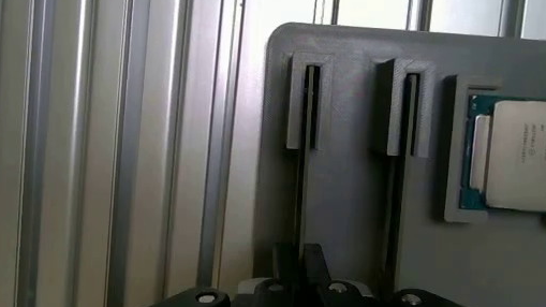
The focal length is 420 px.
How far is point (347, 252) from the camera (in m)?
0.175
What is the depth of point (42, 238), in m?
0.182
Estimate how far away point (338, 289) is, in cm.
11.4
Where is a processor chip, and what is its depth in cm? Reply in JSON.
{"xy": [532, 149], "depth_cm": 15.9}
